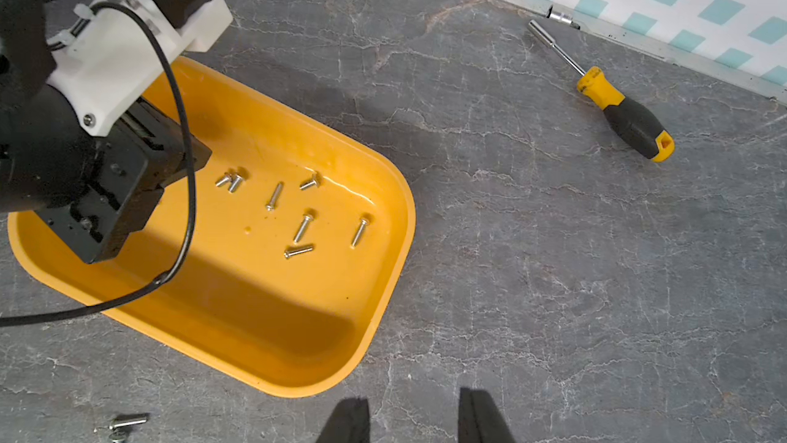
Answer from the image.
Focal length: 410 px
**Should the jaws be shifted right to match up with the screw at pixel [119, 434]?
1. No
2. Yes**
1

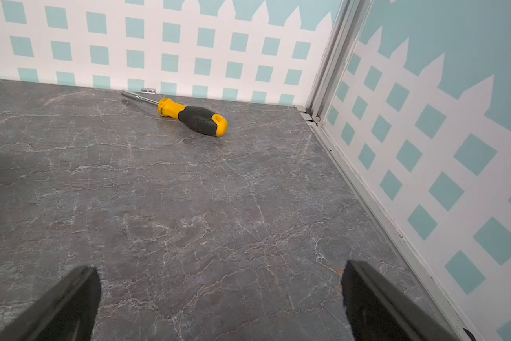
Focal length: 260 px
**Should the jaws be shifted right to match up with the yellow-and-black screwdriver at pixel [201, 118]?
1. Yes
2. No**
2

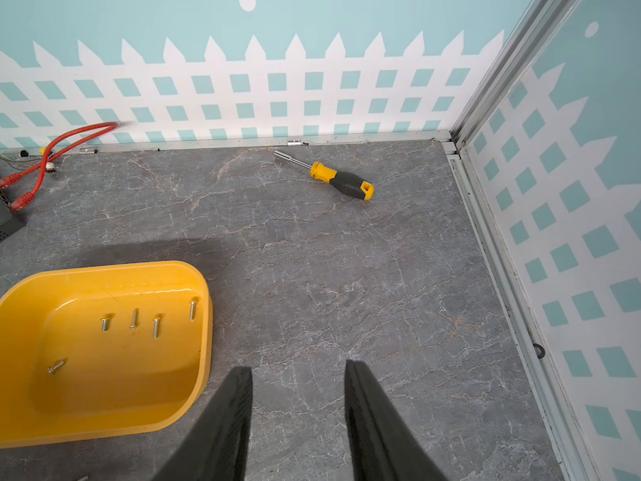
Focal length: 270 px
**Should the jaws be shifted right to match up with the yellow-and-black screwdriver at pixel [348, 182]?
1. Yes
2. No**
1

